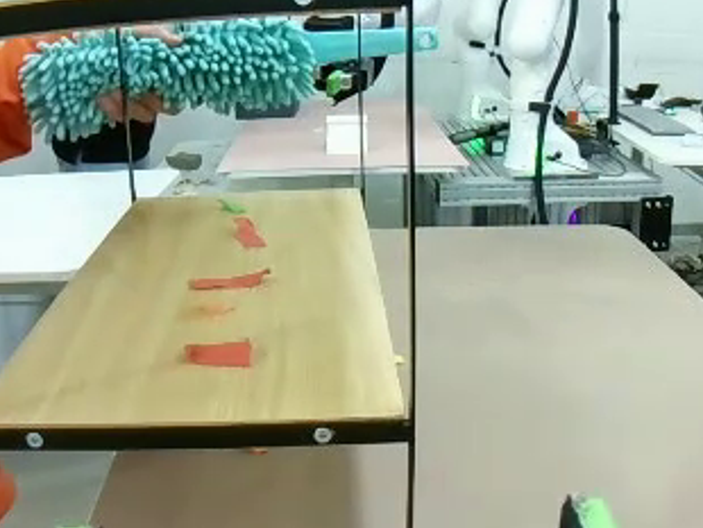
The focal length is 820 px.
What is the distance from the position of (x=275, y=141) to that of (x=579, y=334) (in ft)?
5.083

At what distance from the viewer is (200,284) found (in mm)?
489

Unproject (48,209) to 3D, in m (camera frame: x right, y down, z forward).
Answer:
(-0.518, -0.098, 1.339)

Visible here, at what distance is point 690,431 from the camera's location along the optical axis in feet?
2.006

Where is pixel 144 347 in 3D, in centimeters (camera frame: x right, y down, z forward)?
(-10.6, 4.2, 40.7)

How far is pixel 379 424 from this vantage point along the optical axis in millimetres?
338

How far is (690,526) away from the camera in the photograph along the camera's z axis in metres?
0.497

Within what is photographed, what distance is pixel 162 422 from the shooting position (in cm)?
33.7

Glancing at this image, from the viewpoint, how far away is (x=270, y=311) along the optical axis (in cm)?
45.0

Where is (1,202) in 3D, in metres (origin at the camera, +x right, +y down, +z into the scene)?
(-0.636, -0.118, 1.396)

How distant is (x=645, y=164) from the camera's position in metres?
2.190

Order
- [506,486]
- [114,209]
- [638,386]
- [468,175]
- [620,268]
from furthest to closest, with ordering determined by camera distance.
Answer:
[468,175] → [114,209] → [620,268] → [638,386] → [506,486]

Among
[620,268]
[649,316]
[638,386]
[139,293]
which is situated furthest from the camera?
[620,268]

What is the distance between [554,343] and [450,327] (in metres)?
0.108

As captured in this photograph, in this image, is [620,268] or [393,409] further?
[620,268]

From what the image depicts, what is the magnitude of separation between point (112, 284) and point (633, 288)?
637 millimetres

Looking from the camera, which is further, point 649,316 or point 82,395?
point 649,316

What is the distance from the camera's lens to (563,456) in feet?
1.929

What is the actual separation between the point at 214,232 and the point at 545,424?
11.83 inches

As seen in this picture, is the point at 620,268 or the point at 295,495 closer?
the point at 295,495

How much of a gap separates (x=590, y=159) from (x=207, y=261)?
1.862 m

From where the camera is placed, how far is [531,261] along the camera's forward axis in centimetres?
100.3

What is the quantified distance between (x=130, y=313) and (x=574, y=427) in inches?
14.45
